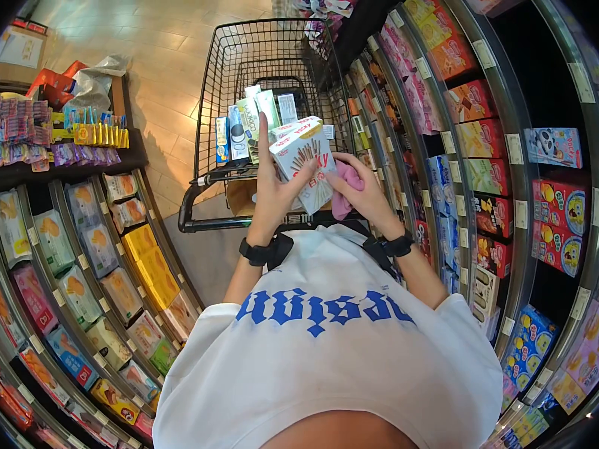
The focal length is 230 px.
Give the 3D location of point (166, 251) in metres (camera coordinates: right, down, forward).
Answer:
(-0.894, 0.177, 1.361)

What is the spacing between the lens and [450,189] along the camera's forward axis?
2.021 ft

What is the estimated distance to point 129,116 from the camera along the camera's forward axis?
116.1 cm

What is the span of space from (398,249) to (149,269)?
4.359ft

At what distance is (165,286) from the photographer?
1241mm

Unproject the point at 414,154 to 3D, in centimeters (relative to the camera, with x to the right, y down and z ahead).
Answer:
(43.0, -26.4, 75.4)

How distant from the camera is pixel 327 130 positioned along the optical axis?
2.374ft

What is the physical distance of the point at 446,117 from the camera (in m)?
0.501

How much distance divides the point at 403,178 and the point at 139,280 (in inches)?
57.26

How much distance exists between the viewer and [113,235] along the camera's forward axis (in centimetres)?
92.5

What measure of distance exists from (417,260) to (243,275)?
31.4cm

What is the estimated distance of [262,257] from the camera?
0.376 metres

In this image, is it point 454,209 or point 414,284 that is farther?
point 454,209

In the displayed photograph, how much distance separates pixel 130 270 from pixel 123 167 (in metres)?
0.637

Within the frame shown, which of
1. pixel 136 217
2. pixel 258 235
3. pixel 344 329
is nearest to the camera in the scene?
pixel 344 329

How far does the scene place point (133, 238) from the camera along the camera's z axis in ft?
3.558

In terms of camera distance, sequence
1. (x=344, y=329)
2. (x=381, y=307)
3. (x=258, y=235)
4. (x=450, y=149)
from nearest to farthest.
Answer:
(x=344, y=329)
(x=381, y=307)
(x=258, y=235)
(x=450, y=149)

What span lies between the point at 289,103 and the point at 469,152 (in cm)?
54.7

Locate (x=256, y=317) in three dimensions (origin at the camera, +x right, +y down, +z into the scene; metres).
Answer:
(-0.055, 0.120, 0.277)

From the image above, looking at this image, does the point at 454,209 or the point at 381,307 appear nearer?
the point at 381,307

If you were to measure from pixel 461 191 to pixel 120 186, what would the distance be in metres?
1.630

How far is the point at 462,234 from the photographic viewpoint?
601mm
